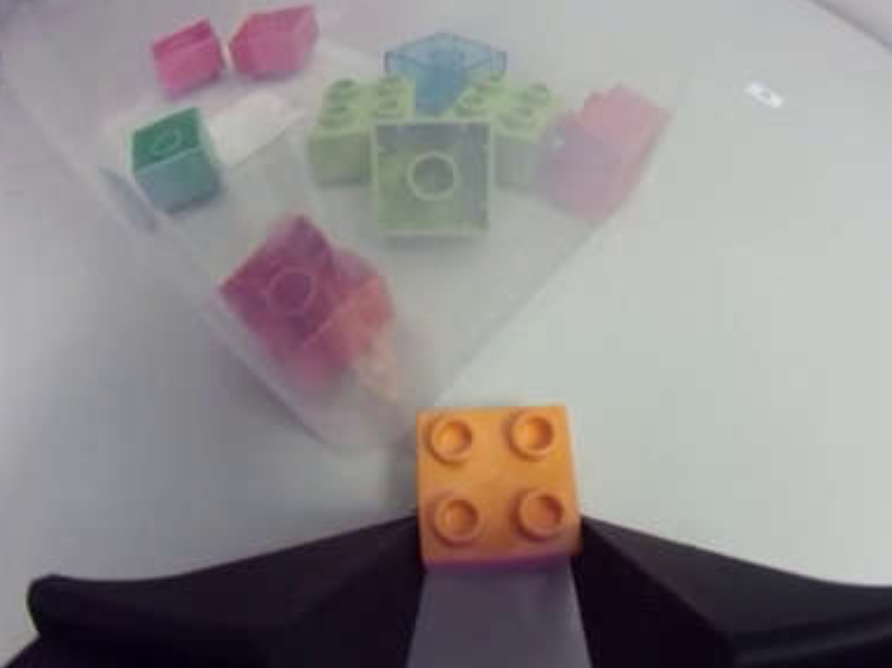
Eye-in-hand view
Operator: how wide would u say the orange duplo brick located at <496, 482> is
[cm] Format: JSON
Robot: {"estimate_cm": 2.9}
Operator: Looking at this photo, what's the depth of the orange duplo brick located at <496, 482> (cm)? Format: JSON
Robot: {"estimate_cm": 9.7}
